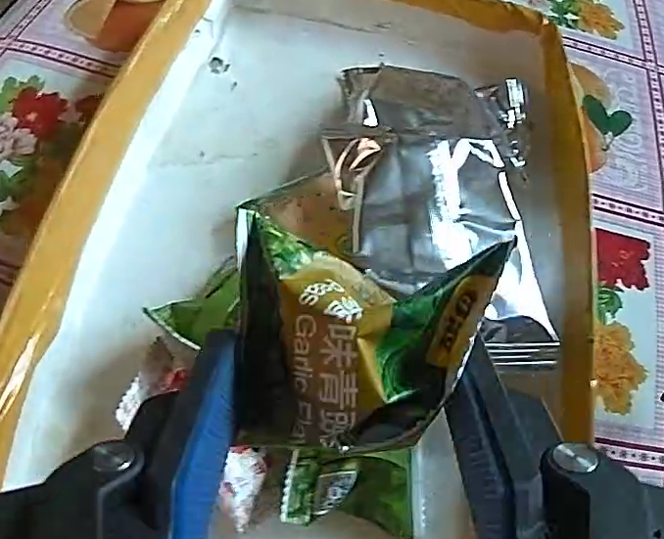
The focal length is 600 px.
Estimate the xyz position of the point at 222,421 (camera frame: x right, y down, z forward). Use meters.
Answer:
(-0.018, 0.026, 0.100)

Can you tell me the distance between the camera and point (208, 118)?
0.879 ft

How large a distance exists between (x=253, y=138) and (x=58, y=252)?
11.0cm

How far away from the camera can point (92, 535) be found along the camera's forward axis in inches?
2.57

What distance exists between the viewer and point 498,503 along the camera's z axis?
76mm

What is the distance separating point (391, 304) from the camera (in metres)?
0.10

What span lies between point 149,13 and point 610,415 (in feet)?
0.99

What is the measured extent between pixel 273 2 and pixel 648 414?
27.0 cm

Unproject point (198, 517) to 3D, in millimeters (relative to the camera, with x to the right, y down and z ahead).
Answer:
(-19, 36, 81)

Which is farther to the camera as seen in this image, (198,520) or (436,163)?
(436,163)

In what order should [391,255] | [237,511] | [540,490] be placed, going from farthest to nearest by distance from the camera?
[391,255] → [237,511] → [540,490]

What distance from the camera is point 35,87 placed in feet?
0.88

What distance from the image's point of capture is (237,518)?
0.17m

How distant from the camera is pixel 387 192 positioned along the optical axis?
0.20m

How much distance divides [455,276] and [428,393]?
0.069 feet

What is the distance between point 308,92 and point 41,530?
9.82 inches

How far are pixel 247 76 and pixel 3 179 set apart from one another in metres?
0.13

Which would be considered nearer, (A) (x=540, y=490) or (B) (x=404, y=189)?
(A) (x=540, y=490)

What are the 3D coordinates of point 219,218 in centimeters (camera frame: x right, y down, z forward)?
(-4.6, -2.0, 24.3)

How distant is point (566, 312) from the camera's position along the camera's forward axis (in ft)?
0.69

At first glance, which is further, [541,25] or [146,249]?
[541,25]

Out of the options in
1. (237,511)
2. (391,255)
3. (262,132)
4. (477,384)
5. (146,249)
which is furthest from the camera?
(262,132)

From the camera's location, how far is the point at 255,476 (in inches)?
6.88
